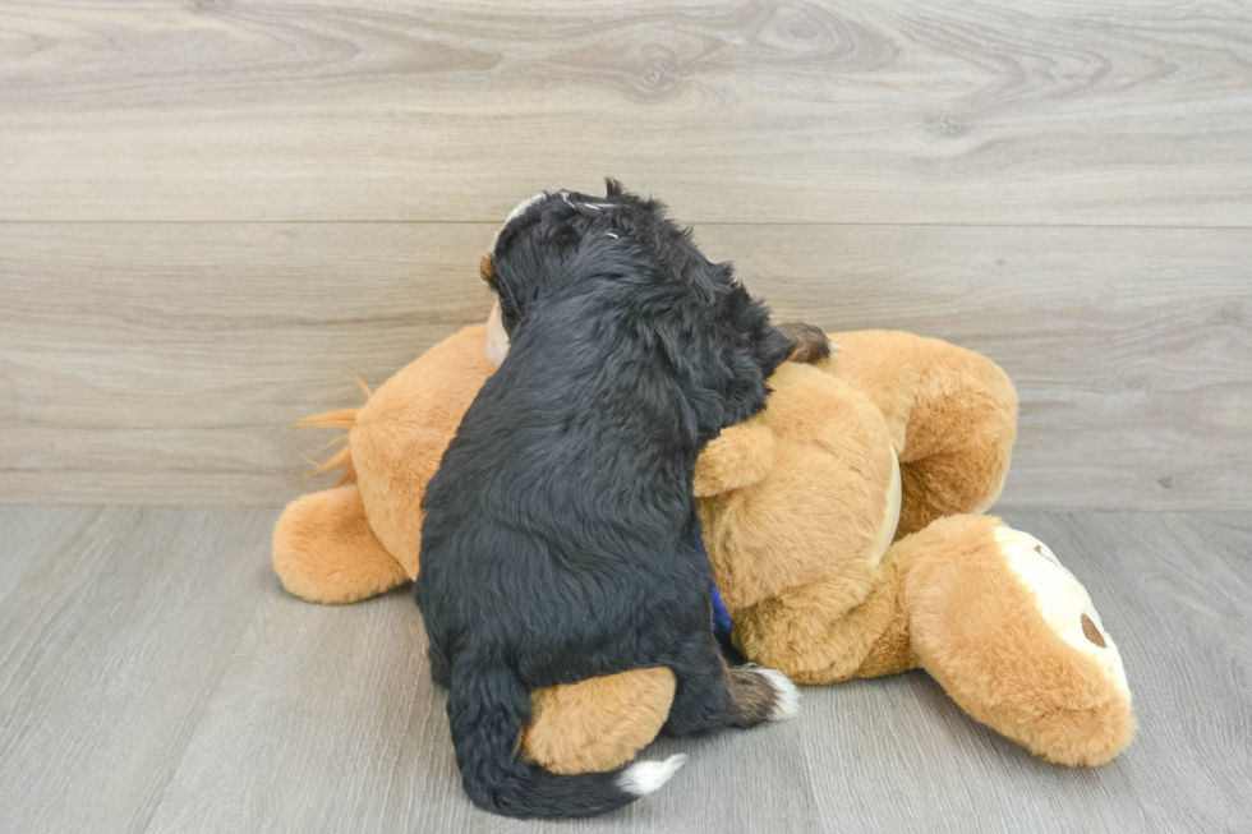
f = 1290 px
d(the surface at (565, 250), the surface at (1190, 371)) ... 53.0 cm
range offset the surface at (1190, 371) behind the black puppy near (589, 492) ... 29.0 cm
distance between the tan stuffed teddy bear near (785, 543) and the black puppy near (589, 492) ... 13.7 cm
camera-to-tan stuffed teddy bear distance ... 76.4 cm
